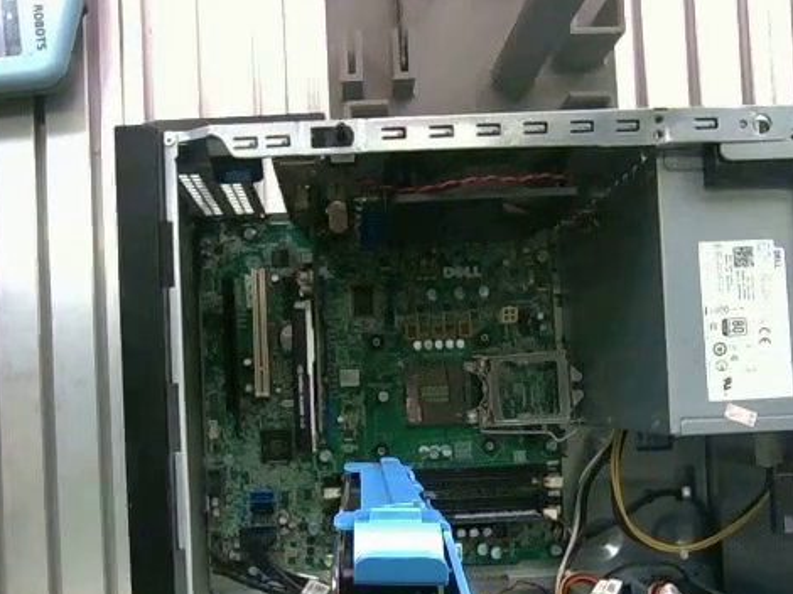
**To pick up the square chip located at (439,387), how wide is it across?**
roughly 0.044 metres

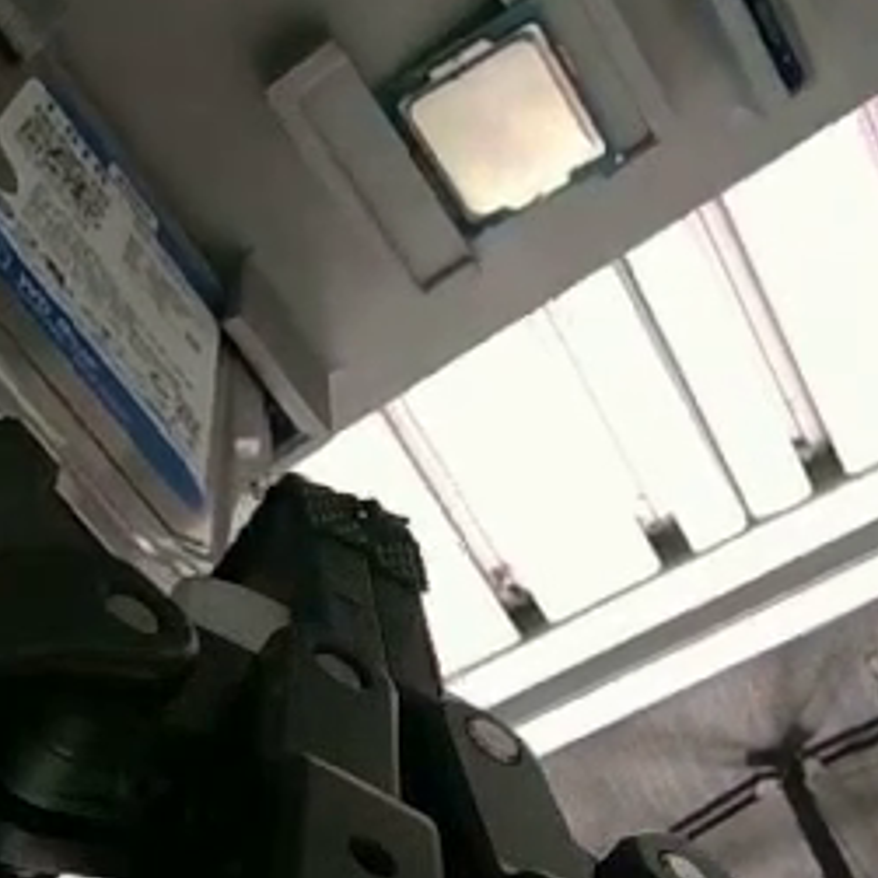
**To pick up the processor chip, how wide is it across?**
roughly 0.031 metres

